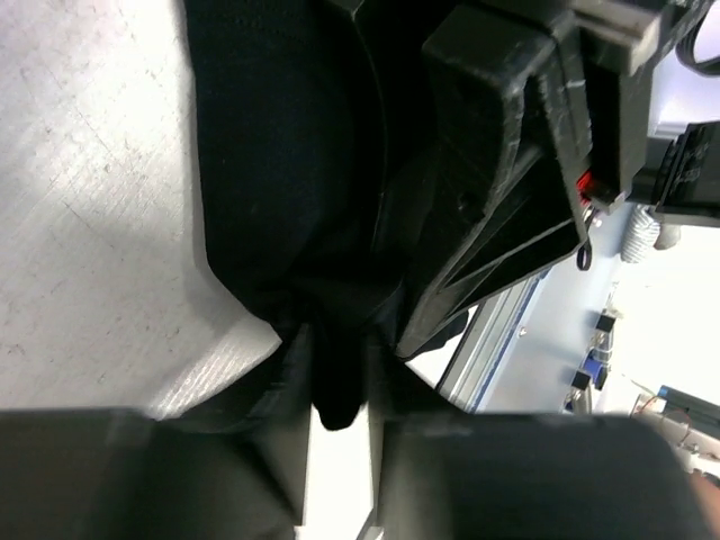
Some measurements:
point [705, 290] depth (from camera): 200.6 centimeters
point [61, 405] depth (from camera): 11.5 centimeters
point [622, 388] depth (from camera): 102.5 centimeters
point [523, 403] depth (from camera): 53.6 centimeters
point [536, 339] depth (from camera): 48.3 centimeters
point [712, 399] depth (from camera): 183.1 centimeters
